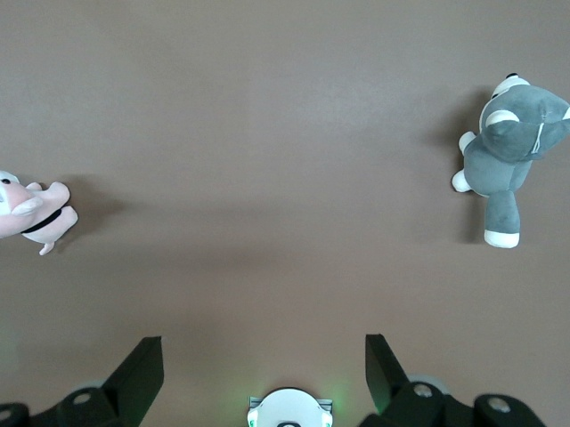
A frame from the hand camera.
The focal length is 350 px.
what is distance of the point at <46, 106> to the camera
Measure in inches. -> 25.7 in.
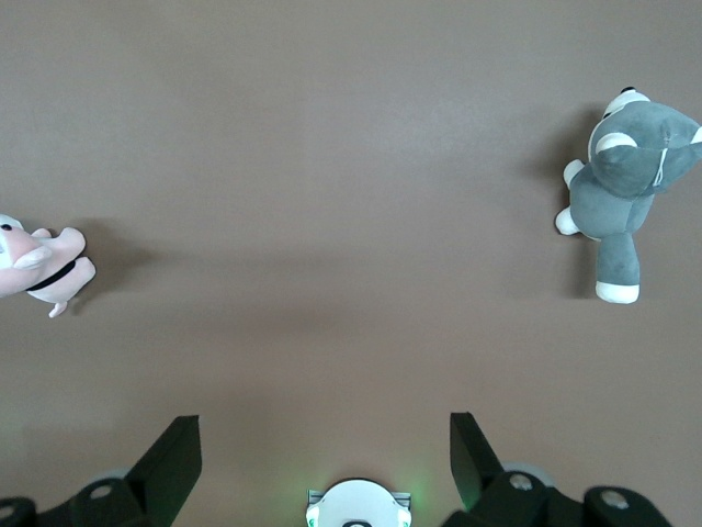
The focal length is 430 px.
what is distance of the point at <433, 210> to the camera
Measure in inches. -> 25.8 in.
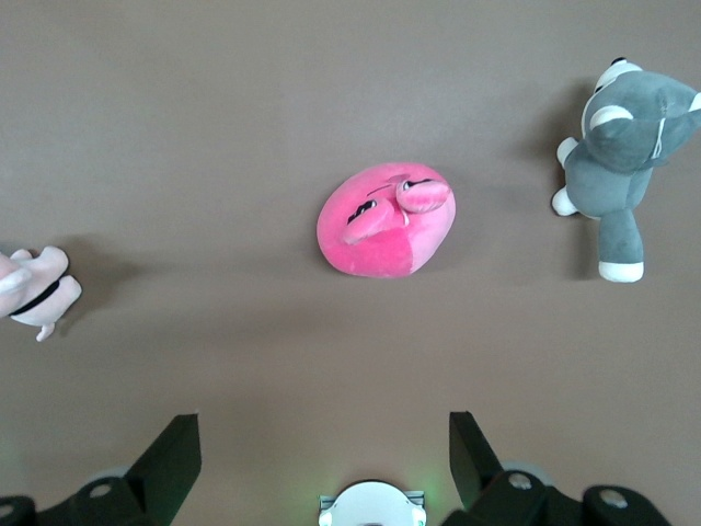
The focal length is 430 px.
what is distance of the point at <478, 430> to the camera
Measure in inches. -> 5.2 in.
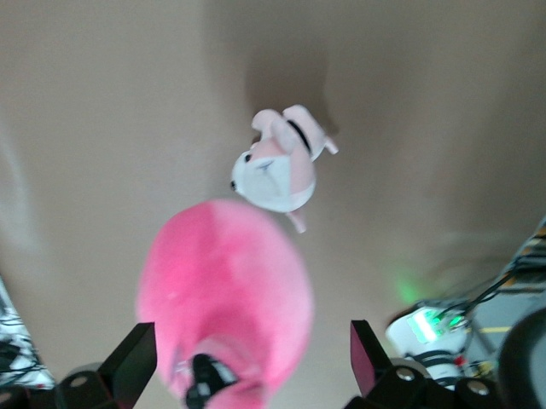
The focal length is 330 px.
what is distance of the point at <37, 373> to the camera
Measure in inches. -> 35.3 in.
